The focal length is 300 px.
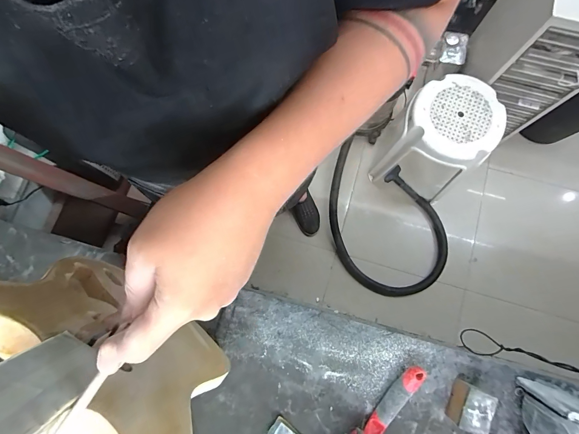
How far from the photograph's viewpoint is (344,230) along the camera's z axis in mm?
1355

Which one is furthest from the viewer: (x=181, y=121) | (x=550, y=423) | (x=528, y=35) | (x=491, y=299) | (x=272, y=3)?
(x=491, y=299)

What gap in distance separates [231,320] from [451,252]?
46.89 inches

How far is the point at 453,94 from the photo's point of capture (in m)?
1.061

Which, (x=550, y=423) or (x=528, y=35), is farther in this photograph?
(x=528, y=35)

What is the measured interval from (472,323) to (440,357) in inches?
34.44

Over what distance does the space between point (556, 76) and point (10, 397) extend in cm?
145.5

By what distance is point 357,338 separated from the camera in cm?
60.0

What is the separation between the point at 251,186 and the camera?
207 millimetres

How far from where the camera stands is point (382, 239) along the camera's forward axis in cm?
137.3

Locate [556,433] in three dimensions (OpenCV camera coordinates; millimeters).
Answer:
(438, 355, 481)

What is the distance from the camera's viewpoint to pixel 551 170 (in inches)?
57.67

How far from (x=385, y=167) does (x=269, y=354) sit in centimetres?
95.8

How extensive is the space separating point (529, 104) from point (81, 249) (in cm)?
151.5

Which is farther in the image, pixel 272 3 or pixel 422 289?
pixel 422 289

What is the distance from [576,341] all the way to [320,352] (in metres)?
1.252

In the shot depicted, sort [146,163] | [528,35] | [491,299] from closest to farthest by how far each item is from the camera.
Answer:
1. [146,163]
2. [528,35]
3. [491,299]

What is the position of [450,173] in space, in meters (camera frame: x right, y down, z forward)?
(0.716, -0.190, 1.328)

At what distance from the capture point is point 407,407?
571 mm

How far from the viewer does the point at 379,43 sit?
0.246m

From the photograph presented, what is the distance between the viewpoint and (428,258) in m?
1.350

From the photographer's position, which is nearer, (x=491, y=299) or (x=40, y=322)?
(x=40, y=322)

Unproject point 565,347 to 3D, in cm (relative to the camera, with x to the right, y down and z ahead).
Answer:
(110.6, 52.2, 118.3)
